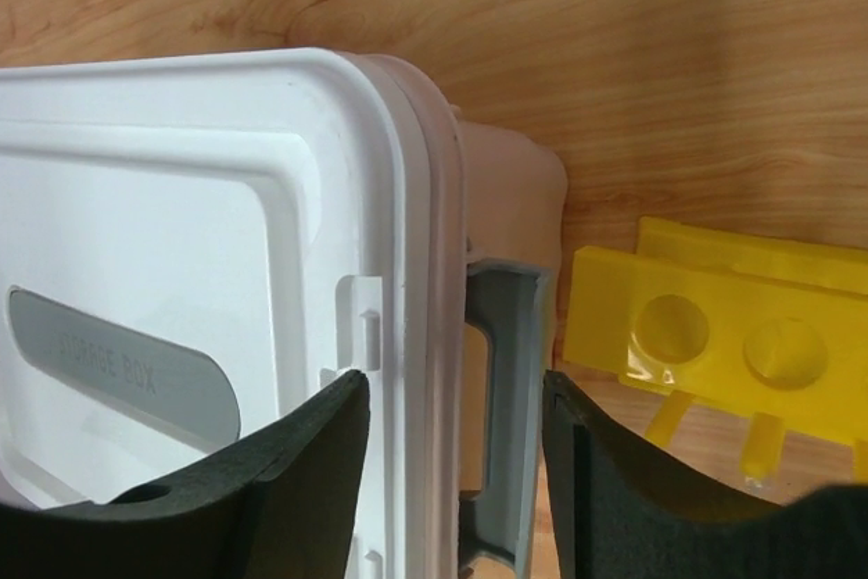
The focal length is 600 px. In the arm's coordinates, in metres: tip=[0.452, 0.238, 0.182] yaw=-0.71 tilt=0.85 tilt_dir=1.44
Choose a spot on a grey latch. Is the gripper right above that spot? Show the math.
Grey latch: at (506, 283)
Going straight down, the gripper lands at: (528, 350)
Offset right in the picture ≈ -0.007 m
Offset up in the picture ≈ 0.020 m
Picture right, in the arm's axes = (cos(yaw), sin(yaw)) = (cos(-0.71), sin(-0.71)) = (0.758, -0.652)
Picture up, in the arm's axes = (-sin(yaw), cos(yaw)) = (0.652, 0.758)
Move = offset right × picture right + offset up × picture up = -0.007 × (0.758, -0.652) + 0.020 × (0.652, 0.758) = (0.008, 0.020) m
Target = tip + move = (0.452, 0.238) + (0.008, 0.020) = (0.460, 0.258) m
Length of the move = √(0.008² + 0.020²) = 0.022 m
Lined up (within 0.02 m)? 0.022 ≥ 0.02, so no
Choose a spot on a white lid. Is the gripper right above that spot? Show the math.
White lid: at (187, 196)
Going straight down, the gripper lands at: (528, 350)
Offset right in the picture ≈ -0.089 m
Offset up in the picture ≈ 0.046 m
Picture right, in the arm's axes = (cos(yaw), sin(yaw)) = (cos(-0.71), sin(-0.71)) = (0.758, -0.652)
Picture up, in the arm's axes = (-sin(yaw), cos(yaw)) = (0.652, 0.758)
Move = offset right × picture right + offset up × picture up = -0.089 × (0.758, -0.652) + 0.046 × (0.652, 0.758) = (-0.037, 0.093) m
Target = tip + move = (0.452, 0.238) + (-0.037, 0.093) = (0.415, 0.331) m
Length of the move = √((-0.037)² + 0.093²) = 0.100 m
Lined up (within 0.02 m)? 0.100 ≥ 0.02, so no
